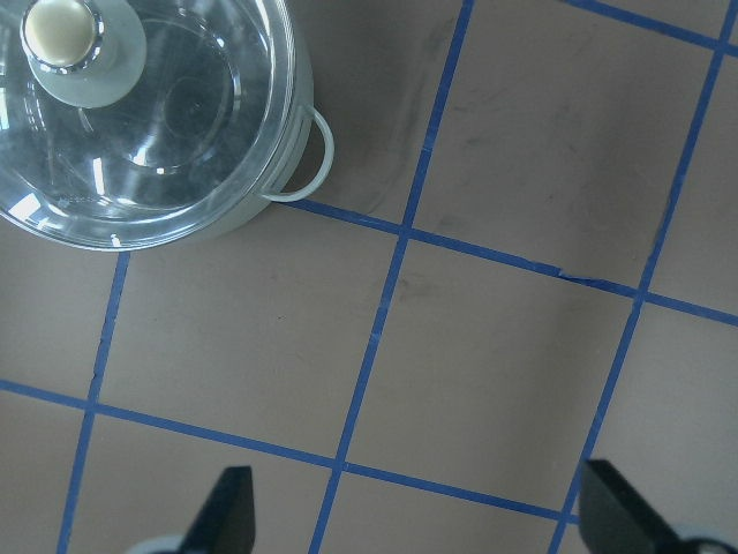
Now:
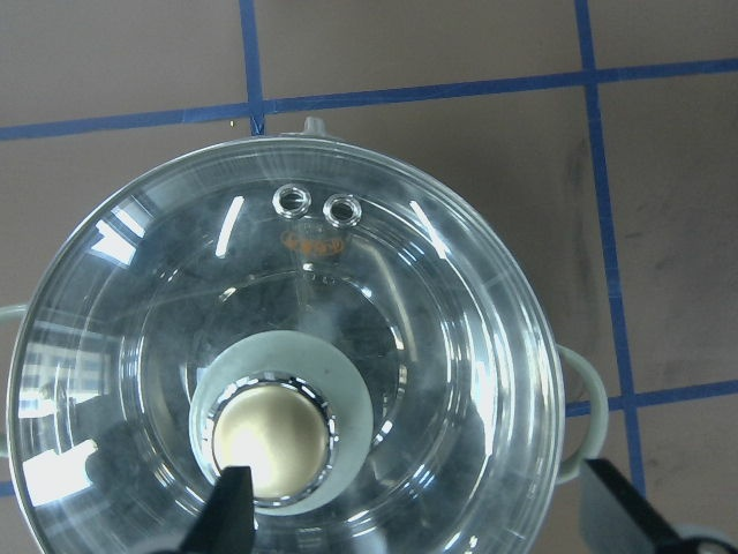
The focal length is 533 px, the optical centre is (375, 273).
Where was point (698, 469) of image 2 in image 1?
[436, 301]
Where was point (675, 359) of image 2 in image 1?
[452, 215]
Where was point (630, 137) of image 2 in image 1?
[489, 32]
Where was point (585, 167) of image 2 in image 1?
[444, 41]
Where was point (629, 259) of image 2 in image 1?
[449, 126]
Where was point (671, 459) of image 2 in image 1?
[419, 286]
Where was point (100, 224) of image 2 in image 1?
out of view
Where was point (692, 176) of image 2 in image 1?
[525, 82]
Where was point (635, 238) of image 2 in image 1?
[461, 112]
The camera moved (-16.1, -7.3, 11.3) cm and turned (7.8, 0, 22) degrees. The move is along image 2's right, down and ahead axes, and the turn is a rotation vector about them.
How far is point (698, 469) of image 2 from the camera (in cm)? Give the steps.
In image 1: (436, 301)
Lens distortion: small
Corrected for the turn = (436, 301) rotated by (-7.8, 0, -22) degrees = (457, 347)
Shift in x = 457 - 698 = -241 px
Pixels from centre = 457 - 375 = 82 px
Depth = (focal length × move right - pixels from centre × move ahead) / shift = (533 × (-16.1) - 82 × 11.3) / (-241) = (-8581.3 - 926.6) / (-241) = -9507.9 / (-241) = 39.5 cm
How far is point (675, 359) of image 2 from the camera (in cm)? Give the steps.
In image 1: (452, 215)
Lens distortion: small
Corrected for the turn = (452, 215) rotated by (-7.8, 0, -22) degrees = (438, 262)
Shift in x = 438 - 675 = -237 px
Pixels from centre = 438 - 375 = 63 px
Depth = (focal length × move right - pixels from centre × move ahead) / shift = (533 × (-16.1) - 63 × 11.3) / (-237) = (-8581.3 - 711.9) / (-237) = -9293.2 / (-237) = 39.2 cm
